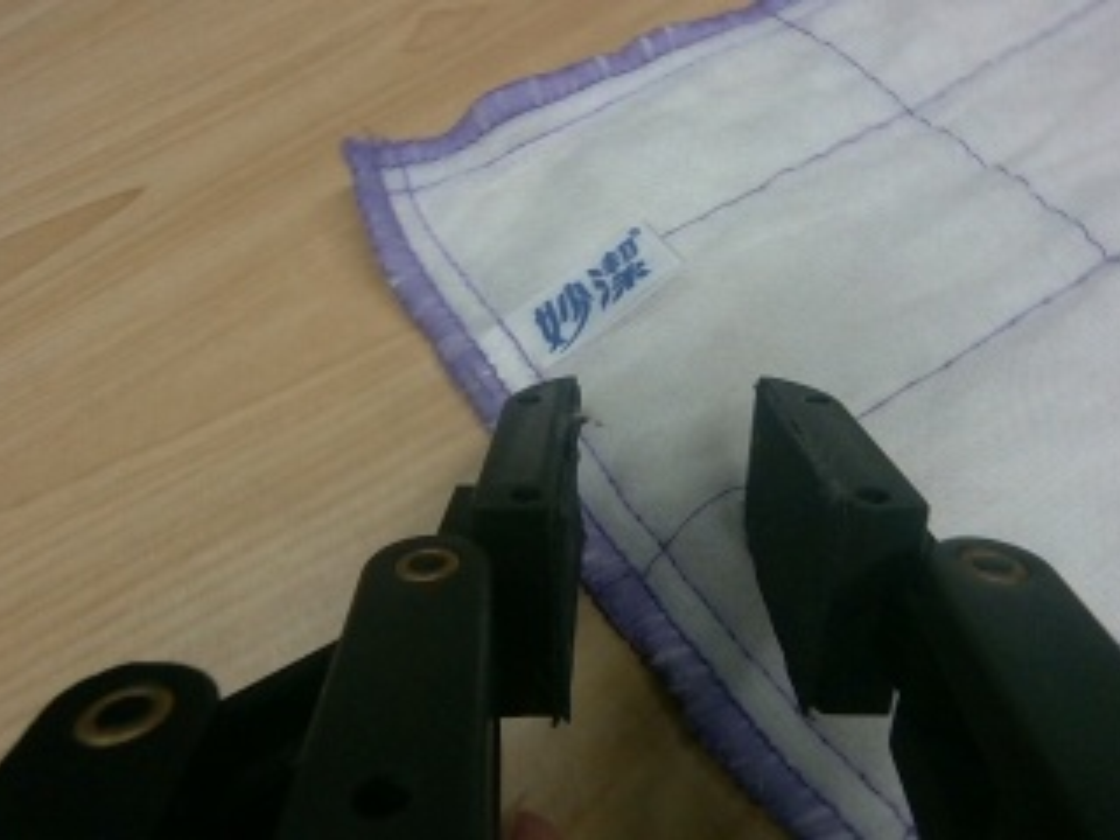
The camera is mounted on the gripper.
Whats the length of the small white label
Roughly is fine.
Answer: 3cm end to end.
need distance the cloth @ x=964, y=211 to the small white label @ x=596, y=295
Roughly is fine.
Answer: Somewhere around 7cm.
